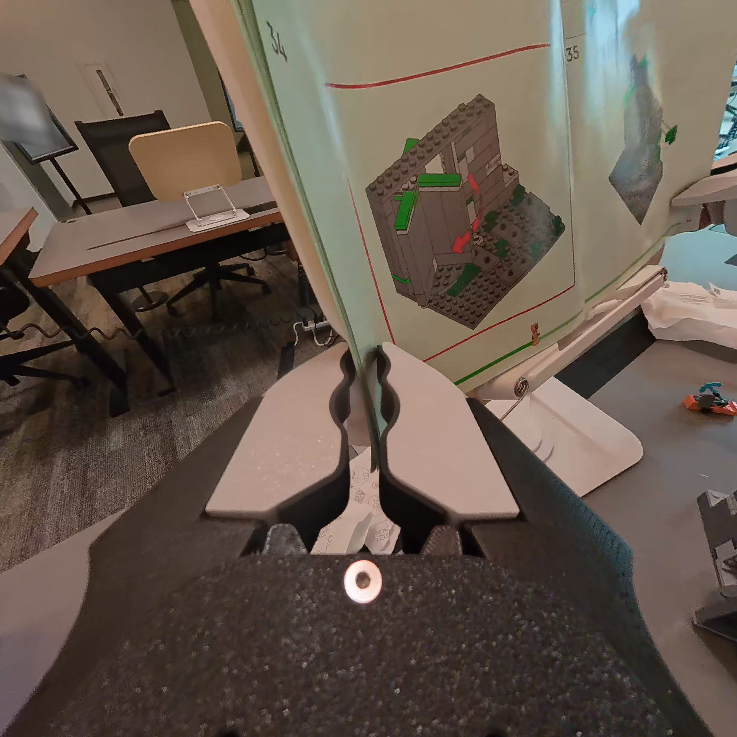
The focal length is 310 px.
Measured point to point, the point at (194, 25) and the open instruction booklet @ (458, 199) are 686.4 centimeters apart.
Going straight from the grey tabletop @ (658, 458) to the point at (564, 150) covers 32.0 centimeters.
The actual distance between the dark grey partial build @ (717, 550) and the white book stand @ (558, 430) is close to 14.2 centimeters.
The white book stand @ (558, 430) sits 34.7 centimeters from the camera.
The grey tabletop @ (658, 458) sits 31.6 centimeters from the camera.
In this photo, of the point at (225, 276) and the open instruction booklet @ (458, 199), the one closer to the camera is the open instruction booklet @ (458, 199).
The image puts the dark grey partial build @ (717, 550) at a depth of 24.8 centimeters.
The point at (64, 4) lies at a distance from the point at (277, 455) of about 687.7 centimeters.
